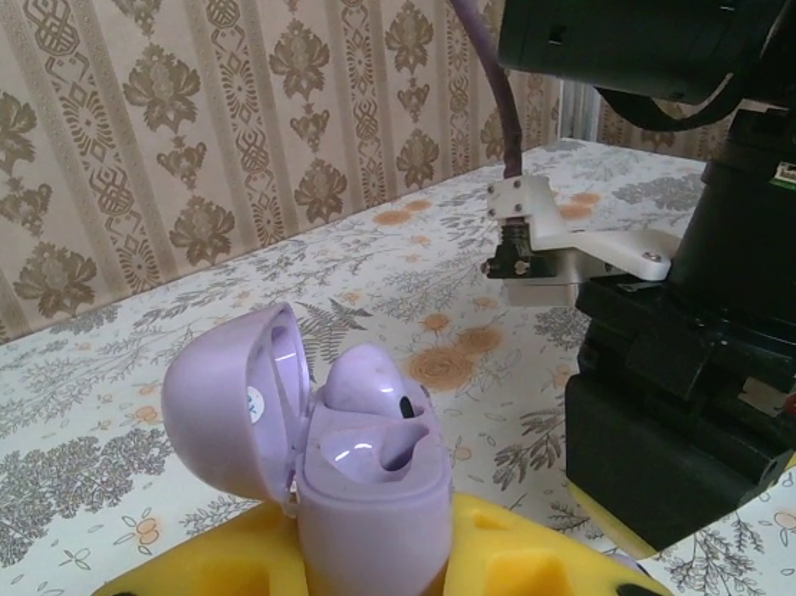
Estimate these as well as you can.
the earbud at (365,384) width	1.2cm.
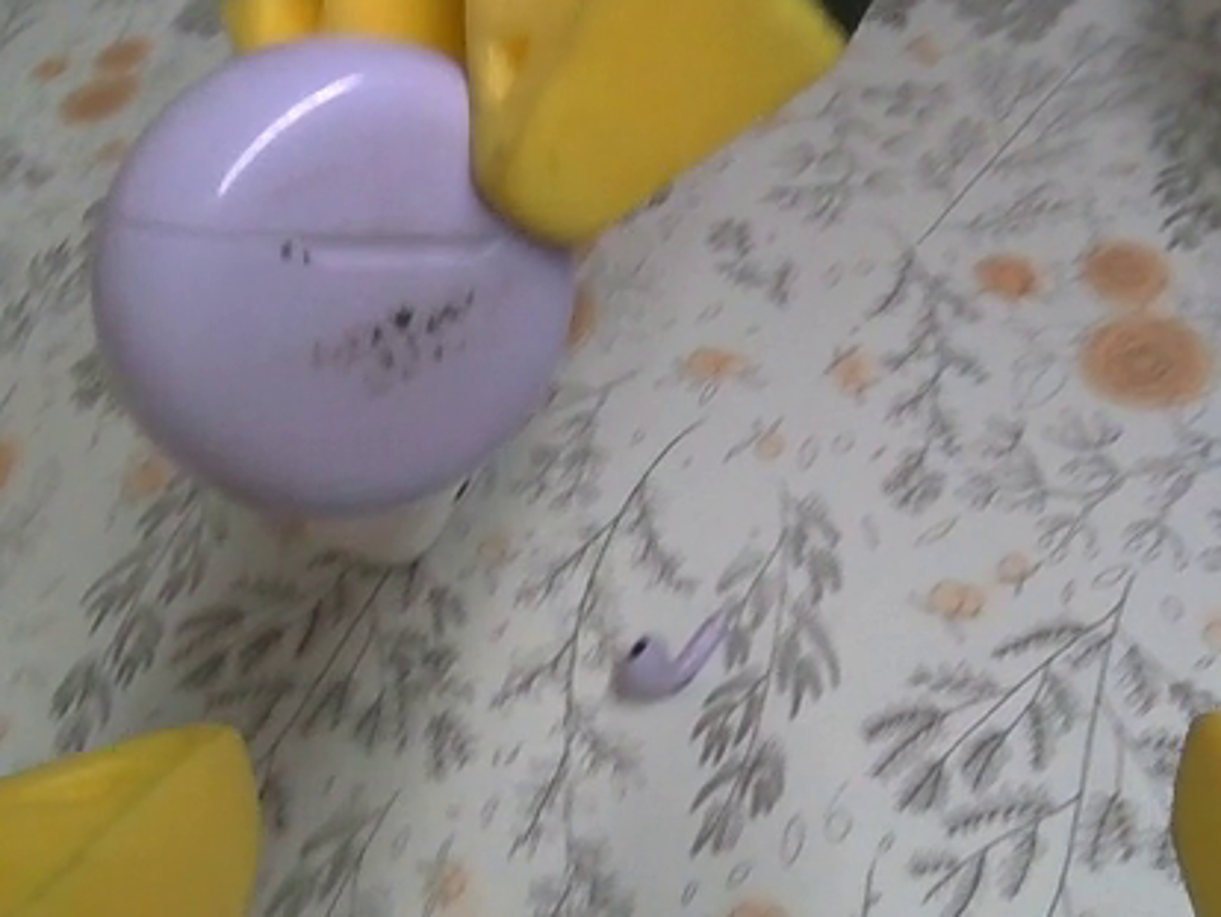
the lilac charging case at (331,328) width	3.7cm.
